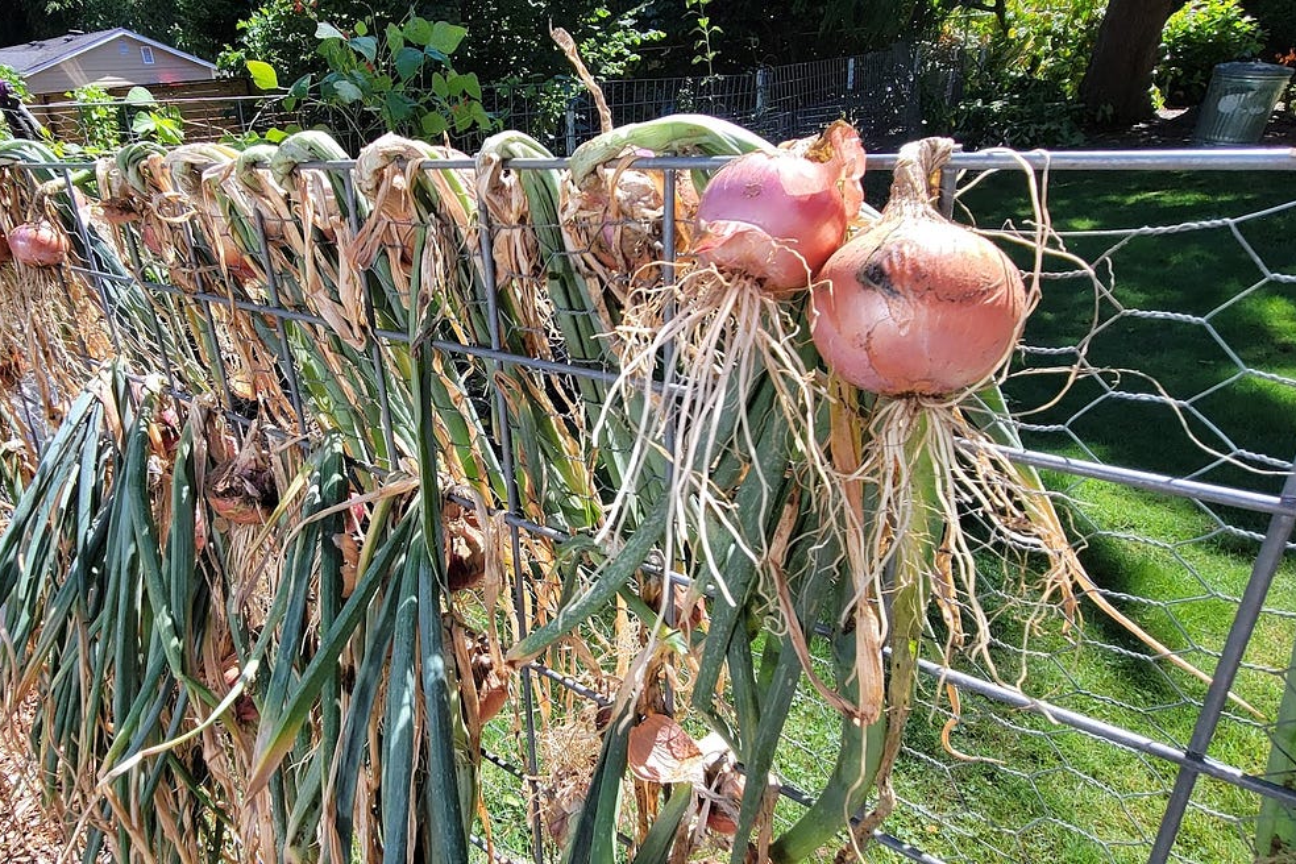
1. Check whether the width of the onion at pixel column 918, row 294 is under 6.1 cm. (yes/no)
no
